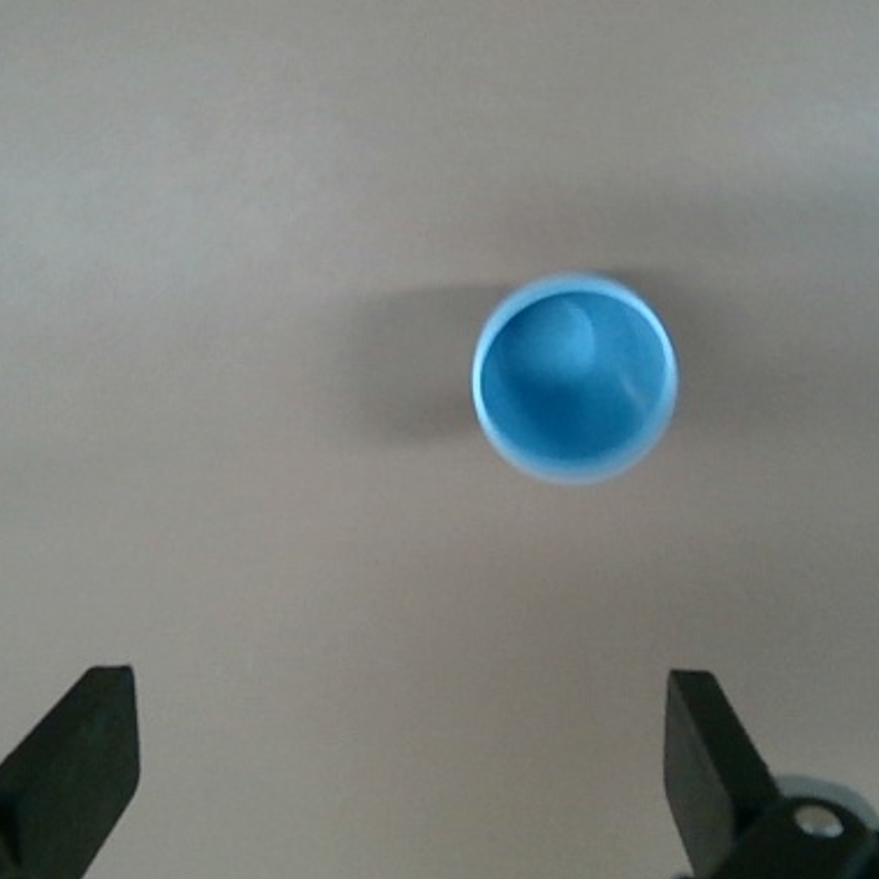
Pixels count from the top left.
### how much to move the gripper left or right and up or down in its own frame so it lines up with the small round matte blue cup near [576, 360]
right: 2.7 inches and up: 1.9 inches

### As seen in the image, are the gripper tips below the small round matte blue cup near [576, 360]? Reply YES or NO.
YES

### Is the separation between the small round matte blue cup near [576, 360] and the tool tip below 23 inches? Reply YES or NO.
YES

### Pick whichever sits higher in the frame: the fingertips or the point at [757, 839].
the fingertips

